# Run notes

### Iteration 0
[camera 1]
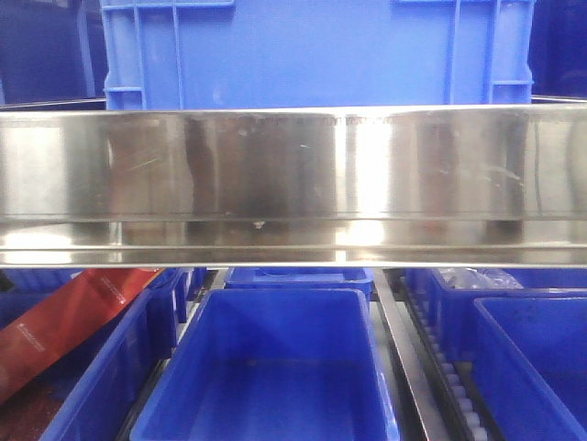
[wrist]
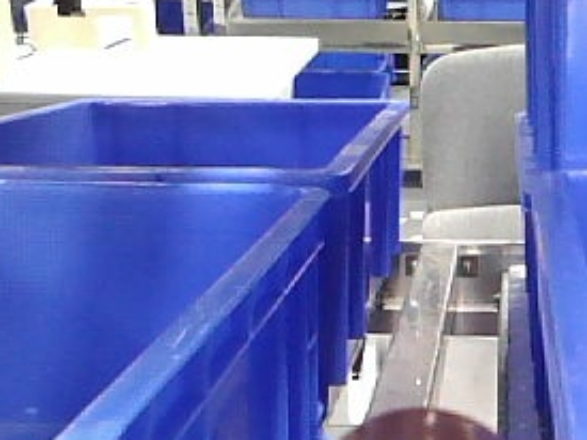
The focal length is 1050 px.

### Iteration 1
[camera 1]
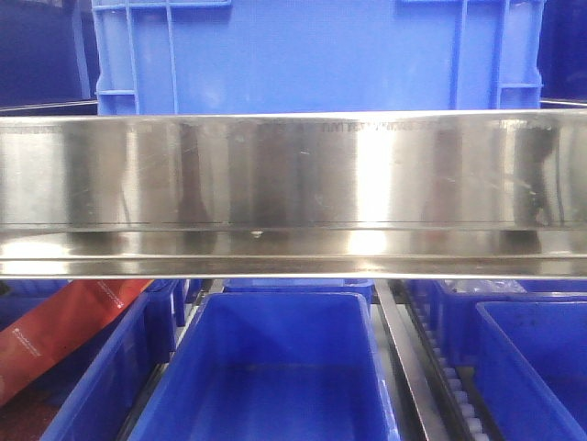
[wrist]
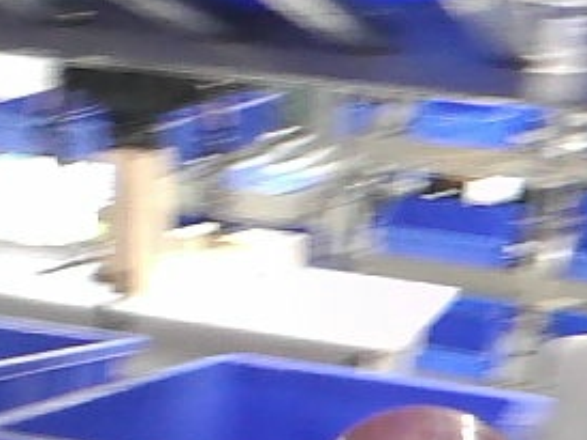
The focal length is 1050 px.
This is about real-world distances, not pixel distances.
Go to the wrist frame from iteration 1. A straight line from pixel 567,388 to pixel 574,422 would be 80 mm long.
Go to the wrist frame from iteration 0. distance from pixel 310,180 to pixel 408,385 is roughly 177 mm
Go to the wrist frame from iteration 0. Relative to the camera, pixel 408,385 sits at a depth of 723 mm.
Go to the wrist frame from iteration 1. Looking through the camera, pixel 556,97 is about 928 mm away.
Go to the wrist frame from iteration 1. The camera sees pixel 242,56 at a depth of 1036 mm.
